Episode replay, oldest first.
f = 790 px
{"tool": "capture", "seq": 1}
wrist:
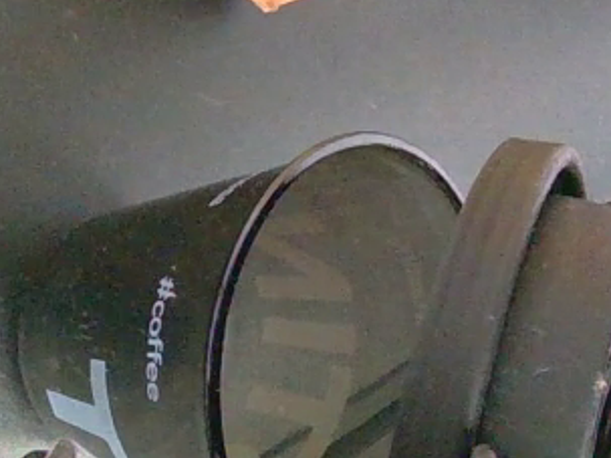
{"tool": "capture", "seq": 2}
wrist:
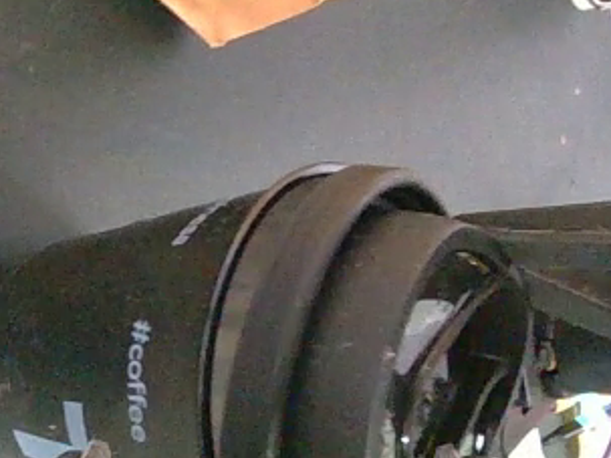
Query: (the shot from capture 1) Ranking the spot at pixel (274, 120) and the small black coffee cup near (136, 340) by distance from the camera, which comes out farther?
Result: As for the spot at pixel (274, 120) and the small black coffee cup near (136, 340), the farther away is the spot at pixel (274, 120).
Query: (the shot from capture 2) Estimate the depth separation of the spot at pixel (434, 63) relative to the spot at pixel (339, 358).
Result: Relative to the spot at pixel (339, 358), the spot at pixel (434, 63) is further back by 0.281 meters.
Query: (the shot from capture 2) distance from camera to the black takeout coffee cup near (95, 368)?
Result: Measured from the camera, the black takeout coffee cup near (95, 368) is 0.153 meters away.
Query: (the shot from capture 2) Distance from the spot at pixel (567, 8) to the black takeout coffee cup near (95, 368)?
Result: distance from the black takeout coffee cup near (95, 368) to the spot at pixel (567, 8) is roughly 0.511 meters
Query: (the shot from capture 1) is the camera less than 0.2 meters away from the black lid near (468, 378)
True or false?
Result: True.
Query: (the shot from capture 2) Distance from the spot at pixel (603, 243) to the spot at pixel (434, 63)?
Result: The spot at pixel (434, 63) and the spot at pixel (603, 243) are 0.271 meters apart.
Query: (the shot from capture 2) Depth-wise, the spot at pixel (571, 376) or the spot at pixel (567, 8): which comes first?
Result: Of the spot at pixel (571, 376) and the spot at pixel (567, 8), the camera is closer to the spot at pixel (571, 376).
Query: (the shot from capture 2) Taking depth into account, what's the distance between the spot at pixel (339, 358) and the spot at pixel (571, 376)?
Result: Measured in 3D, the distance from the spot at pixel (339, 358) to the spot at pixel (571, 376) is 0.361 meters.
